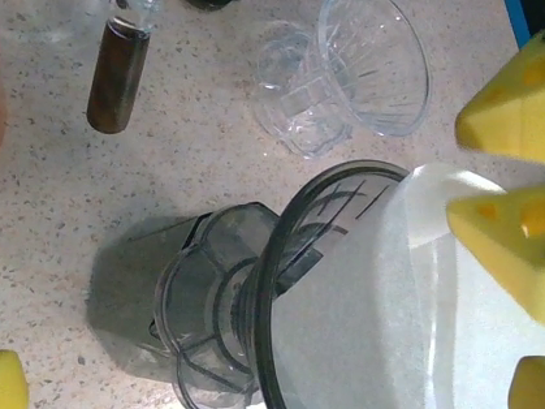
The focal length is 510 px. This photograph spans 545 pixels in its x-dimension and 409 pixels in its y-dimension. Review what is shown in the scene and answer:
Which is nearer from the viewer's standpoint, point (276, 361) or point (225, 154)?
point (276, 361)

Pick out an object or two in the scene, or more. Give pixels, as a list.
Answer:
- clear plastic dripper (350, 78)

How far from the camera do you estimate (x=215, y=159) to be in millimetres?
339

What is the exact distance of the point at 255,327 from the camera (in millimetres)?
136

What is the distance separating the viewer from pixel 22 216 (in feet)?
0.857

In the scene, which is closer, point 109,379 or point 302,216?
point 302,216

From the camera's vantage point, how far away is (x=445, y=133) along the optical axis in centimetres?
50.6

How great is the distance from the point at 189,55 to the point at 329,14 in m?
0.097

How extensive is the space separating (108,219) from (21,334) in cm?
7.5

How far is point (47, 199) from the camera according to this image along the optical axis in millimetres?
270

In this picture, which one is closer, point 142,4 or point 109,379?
point 142,4

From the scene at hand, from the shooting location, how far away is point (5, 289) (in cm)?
25.1

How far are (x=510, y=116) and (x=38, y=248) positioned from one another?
22.9cm

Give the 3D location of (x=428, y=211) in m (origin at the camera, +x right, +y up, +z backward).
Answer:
(0.045, -0.002, -0.147)

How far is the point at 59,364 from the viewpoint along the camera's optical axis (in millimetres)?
261

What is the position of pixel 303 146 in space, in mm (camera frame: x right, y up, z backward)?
(23, 44, -383)

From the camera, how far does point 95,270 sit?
0.280m

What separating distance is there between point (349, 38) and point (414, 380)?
0.294 meters
